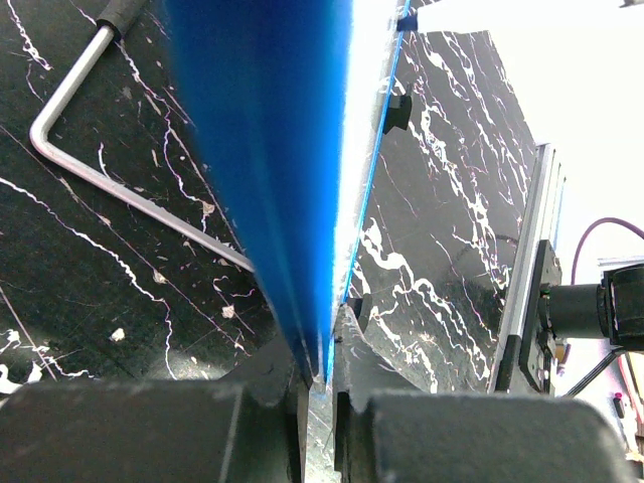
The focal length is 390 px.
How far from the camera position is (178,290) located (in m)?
0.171

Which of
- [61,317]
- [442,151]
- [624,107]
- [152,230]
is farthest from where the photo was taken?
[624,107]

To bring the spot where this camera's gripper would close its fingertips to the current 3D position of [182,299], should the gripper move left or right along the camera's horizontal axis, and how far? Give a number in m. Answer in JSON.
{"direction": "left", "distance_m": 0.060}

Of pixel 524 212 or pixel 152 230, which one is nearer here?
pixel 152 230

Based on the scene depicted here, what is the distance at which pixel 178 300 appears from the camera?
17.0 centimetres

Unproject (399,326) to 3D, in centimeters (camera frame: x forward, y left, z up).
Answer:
(28.0, -5.5, -5.8)

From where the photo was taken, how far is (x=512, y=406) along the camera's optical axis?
0.033 m

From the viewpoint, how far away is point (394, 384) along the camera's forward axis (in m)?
0.067

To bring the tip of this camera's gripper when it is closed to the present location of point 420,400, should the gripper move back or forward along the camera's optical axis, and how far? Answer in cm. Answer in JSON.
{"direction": "back", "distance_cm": 10.8}

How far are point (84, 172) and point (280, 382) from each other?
12.7cm

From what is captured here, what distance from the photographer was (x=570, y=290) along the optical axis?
446 millimetres

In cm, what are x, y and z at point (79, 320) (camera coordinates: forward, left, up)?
(14.3, 9.0, -2.8)

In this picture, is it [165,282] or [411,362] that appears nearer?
[411,362]

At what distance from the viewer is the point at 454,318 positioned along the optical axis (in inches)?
13.21

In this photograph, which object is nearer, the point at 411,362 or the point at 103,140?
the point at 411,362

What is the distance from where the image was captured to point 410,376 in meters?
0.074

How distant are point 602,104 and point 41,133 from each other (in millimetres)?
695

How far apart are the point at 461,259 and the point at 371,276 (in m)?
0.131

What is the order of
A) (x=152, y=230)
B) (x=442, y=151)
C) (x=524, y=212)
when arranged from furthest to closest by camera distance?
(x=524, y=212), (x=442, y=151), (x=152, y=230)

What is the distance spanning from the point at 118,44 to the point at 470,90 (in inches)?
13.93

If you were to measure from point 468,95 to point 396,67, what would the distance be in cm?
13.2

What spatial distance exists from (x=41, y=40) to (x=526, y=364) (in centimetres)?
45.4

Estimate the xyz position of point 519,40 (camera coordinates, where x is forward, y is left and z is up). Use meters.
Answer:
(0.553, -0.280, 0.291)

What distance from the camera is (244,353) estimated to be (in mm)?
84

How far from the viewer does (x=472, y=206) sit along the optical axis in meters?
0.385

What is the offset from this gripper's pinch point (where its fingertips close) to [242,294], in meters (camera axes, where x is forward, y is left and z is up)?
(0.044, 0.038, -0.005)

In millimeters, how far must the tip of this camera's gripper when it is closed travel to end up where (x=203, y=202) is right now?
75
